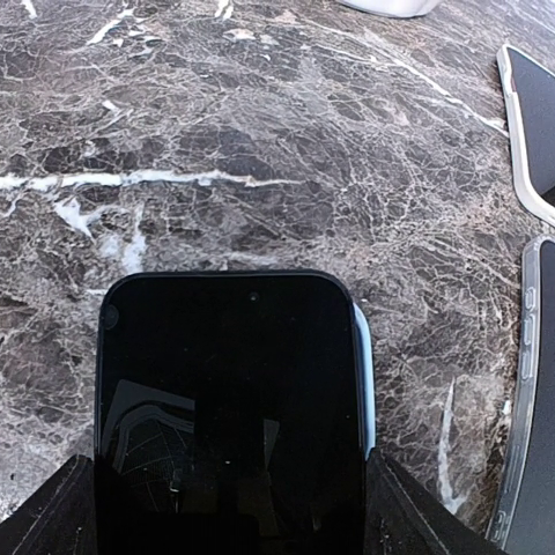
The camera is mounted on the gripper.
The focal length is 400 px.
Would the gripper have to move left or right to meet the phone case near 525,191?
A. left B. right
B. right
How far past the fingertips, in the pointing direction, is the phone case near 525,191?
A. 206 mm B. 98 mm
B. 98 mm
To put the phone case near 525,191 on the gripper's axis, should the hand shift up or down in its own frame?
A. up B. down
A. up
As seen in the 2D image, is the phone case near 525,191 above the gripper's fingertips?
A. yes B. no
A. yes
